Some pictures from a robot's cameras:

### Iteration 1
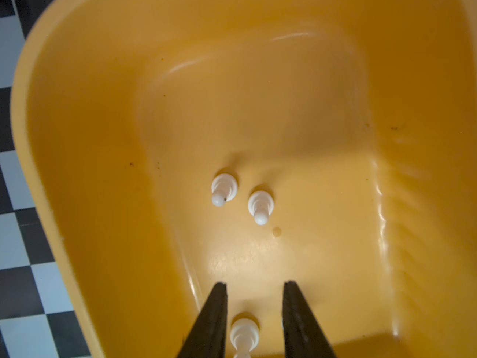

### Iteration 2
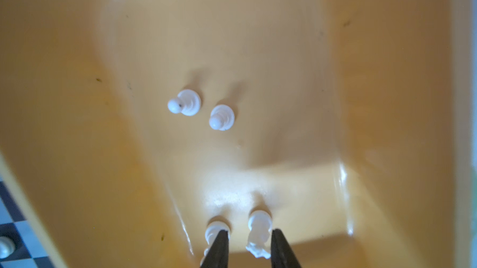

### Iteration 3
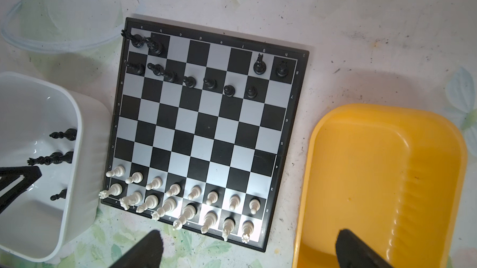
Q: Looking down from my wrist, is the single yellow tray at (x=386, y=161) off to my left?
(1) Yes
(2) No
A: (2) No
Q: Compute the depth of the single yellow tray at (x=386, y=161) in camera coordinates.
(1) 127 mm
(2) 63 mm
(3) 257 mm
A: (3) 257 mm
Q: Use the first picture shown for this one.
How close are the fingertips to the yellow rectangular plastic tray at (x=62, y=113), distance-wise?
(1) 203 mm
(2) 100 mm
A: (2) 100 mm
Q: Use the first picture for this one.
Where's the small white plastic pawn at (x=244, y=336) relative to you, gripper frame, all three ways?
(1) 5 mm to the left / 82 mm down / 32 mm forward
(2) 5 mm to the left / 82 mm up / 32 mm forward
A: (1) 5 mm to the left / 82 mm down / 32 mm forward
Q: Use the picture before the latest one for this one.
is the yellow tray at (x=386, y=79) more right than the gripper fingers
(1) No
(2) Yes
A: (2) Yes
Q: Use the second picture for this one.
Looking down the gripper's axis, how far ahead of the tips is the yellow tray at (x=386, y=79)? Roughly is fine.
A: 17 mm
